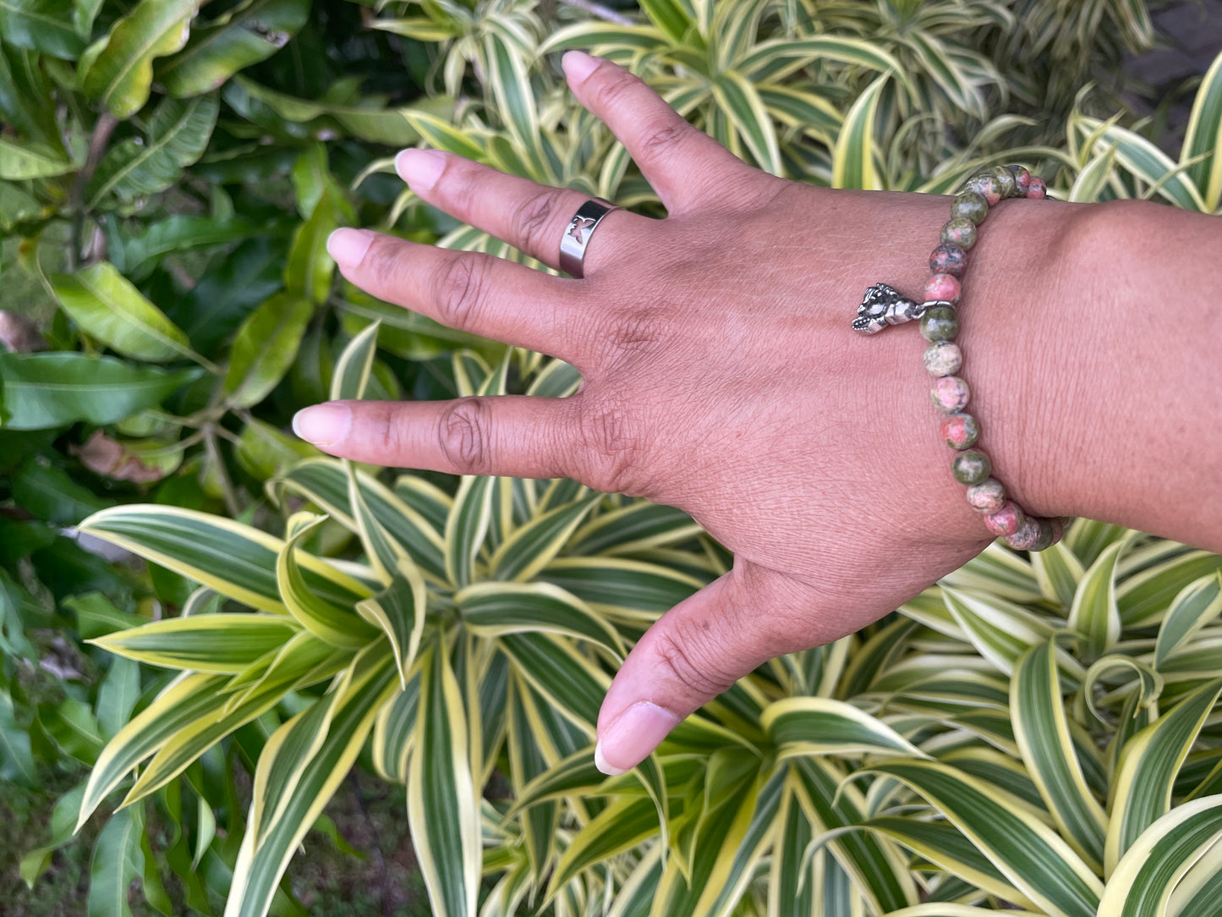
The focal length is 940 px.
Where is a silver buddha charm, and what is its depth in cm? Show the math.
Pixel: (889, 310)
Edge pixels: (853, 319), (952, 304)
Apparent span = sqrt((952 - 853)^2 + (319 - 304)^2) = 100 px
Physical span ≈ 1.9 cm
Depth = focal length * physical span / apparent span = 940 * 1.9 / 100 = 17.9 cm
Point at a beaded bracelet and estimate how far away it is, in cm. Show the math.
Pixel: (952, 356)
Edge pixels: (963, 187), (1011, 546)
Apparent span = sqrt((1011 - 963)^2 + (546 - 187)^2) = 362 px
Physical span ≈ 6.7 cm
Depth = focal length * physical span / apparent span = 940 * 6.7 / 362 = 17.4 cm
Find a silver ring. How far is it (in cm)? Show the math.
Pixel: (581, 235)
Edge pixels: (565, 271), (598, 200)
Apparent span = sqrt((598 - 565)^2 + (271 - 200)^2) = 78 px
Physical span ≈ 1.9 cm
Depth = focal length * physical span / apparent span = 940 * 1.9 / 78 = 22.9 cm
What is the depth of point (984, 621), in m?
0.249
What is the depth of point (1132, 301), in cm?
16.0
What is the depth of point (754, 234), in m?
0.213
